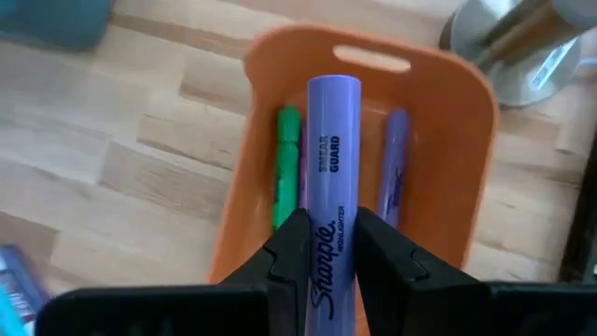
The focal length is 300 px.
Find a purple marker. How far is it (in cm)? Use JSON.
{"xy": [334, 90], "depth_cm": 9.0}
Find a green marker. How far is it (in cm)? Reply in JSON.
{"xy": [289, 116], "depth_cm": 22.9}
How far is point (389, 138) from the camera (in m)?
0.23
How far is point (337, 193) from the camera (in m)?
0.09
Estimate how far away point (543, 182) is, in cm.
23.5
